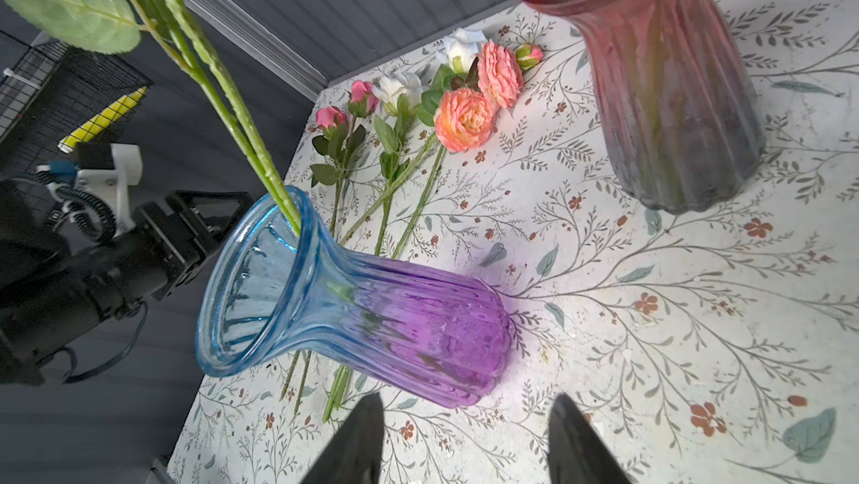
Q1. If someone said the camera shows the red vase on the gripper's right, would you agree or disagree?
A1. Agree

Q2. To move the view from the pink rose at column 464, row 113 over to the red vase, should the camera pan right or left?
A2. Right

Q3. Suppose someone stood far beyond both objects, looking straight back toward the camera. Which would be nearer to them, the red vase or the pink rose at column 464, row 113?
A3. The pink rose

